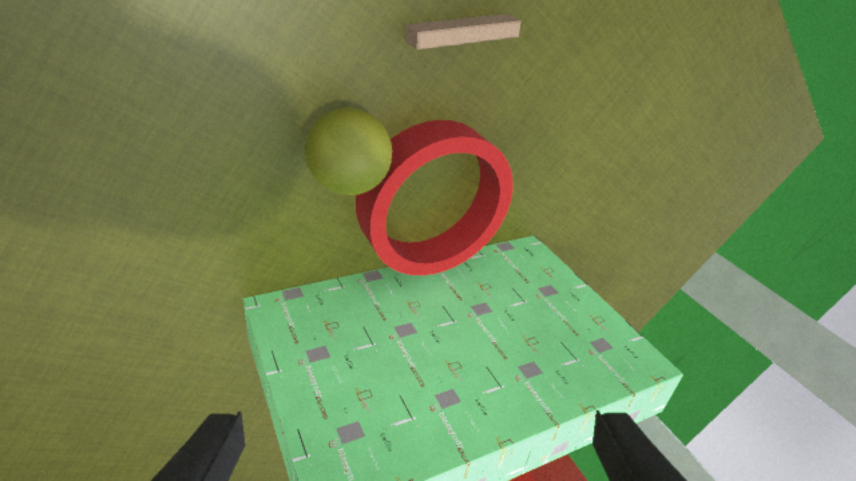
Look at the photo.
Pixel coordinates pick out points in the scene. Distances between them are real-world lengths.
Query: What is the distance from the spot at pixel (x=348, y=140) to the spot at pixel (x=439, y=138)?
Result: 6 centimeters
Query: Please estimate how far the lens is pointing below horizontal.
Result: 45°
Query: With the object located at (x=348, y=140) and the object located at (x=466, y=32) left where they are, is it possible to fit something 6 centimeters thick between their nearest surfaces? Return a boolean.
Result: False
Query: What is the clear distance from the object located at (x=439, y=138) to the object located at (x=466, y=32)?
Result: 5 centimeters
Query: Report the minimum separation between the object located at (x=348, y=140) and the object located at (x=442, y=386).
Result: 8 centimeters
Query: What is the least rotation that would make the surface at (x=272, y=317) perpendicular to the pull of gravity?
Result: 90°
